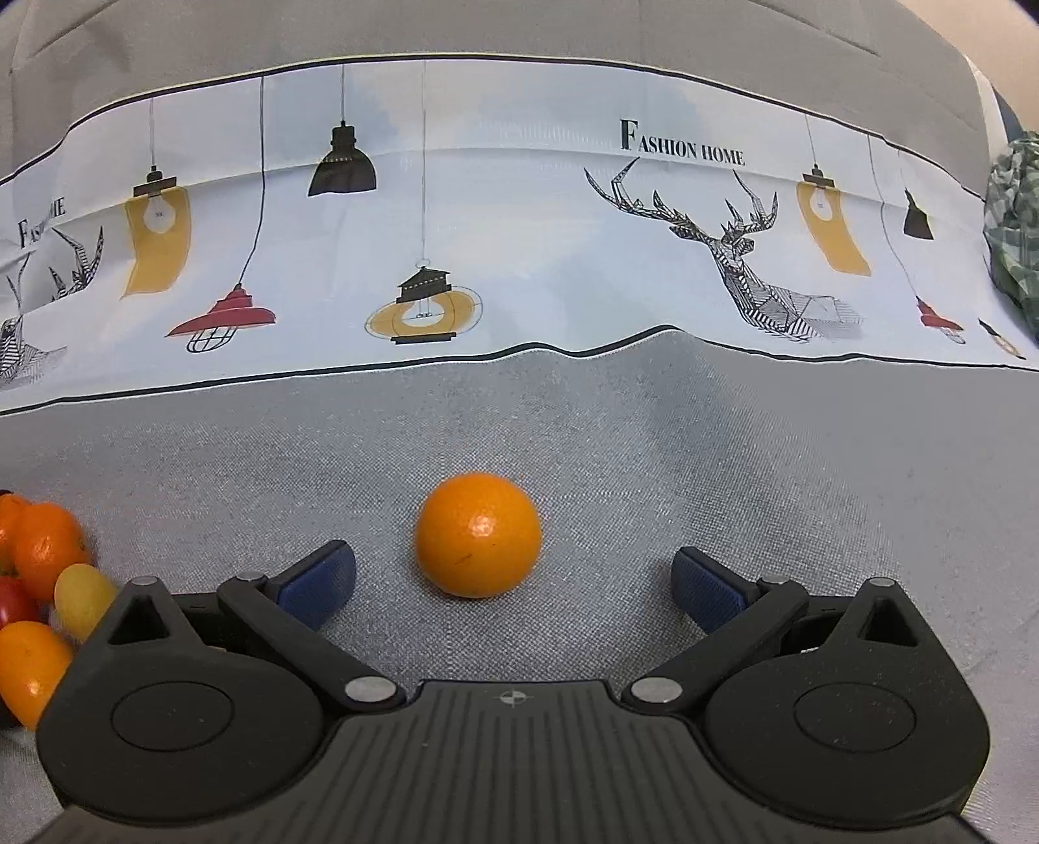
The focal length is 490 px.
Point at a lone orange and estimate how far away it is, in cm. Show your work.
Position in the image: (477, 533)
Opposite edges: (415, 535), (541, 535)
Size in pixels = 541 - 415 = 126 px
Physical size ≈ 3.7 cm
Distance from the camera = focal length * physical size / size in pixels = 490 * 3.7 / 126 = 14.4 cm
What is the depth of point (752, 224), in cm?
36.6
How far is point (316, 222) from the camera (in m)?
0.327
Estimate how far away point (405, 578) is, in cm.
14.3
